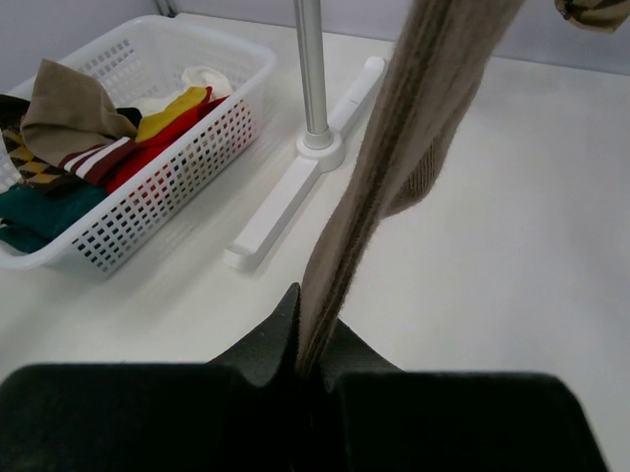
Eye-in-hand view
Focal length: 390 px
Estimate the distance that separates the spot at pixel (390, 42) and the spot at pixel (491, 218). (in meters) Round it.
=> 0.36
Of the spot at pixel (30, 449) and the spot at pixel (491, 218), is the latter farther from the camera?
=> yes
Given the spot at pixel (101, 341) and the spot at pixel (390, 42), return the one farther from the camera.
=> spot at pixel (390, 42)
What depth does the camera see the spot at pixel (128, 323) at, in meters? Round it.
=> 0.38
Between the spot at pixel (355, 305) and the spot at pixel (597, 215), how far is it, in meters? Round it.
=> 0.26
